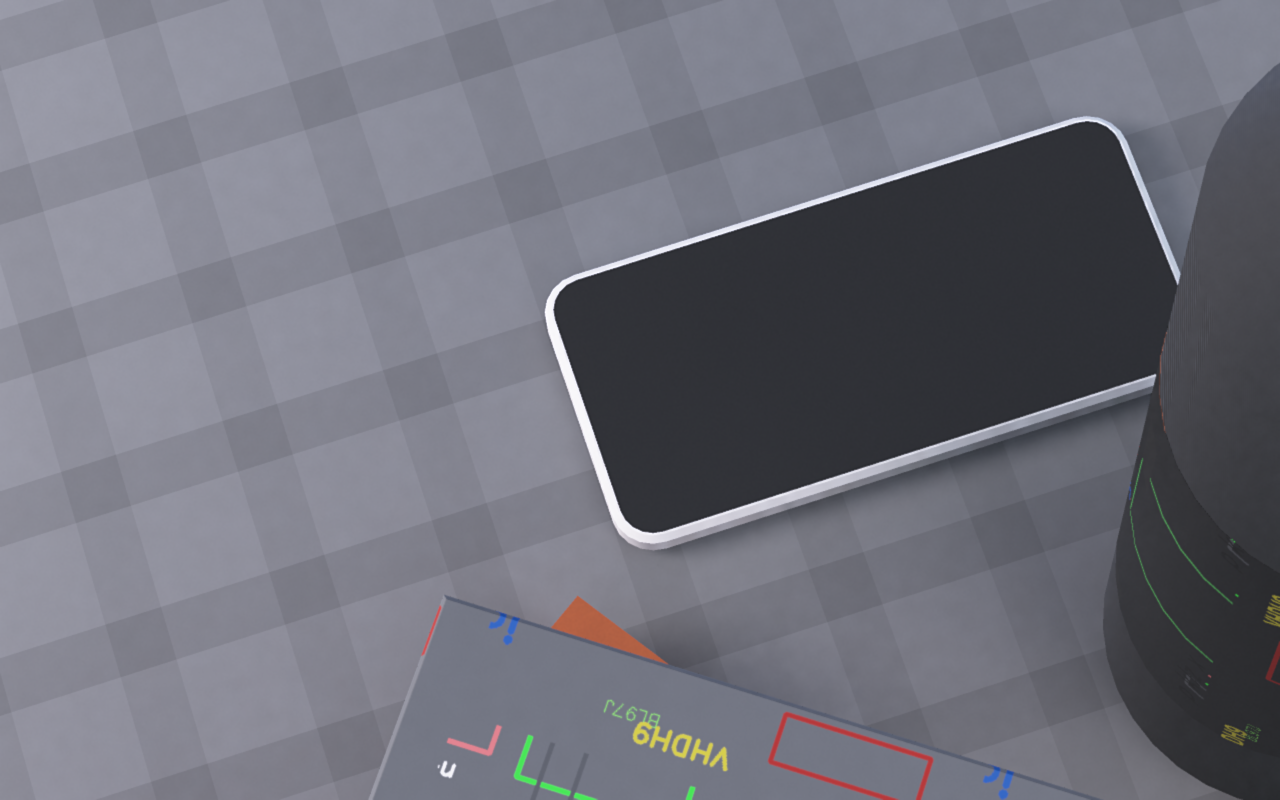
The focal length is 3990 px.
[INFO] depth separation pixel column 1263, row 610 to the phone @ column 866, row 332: 16 centimeters.
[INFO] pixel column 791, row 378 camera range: 94 centimeters.
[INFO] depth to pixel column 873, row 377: 94 centimeters.
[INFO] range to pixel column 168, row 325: 96 centimeters.
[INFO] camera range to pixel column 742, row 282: 95 centimeters.
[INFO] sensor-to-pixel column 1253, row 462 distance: 73 centimeters.
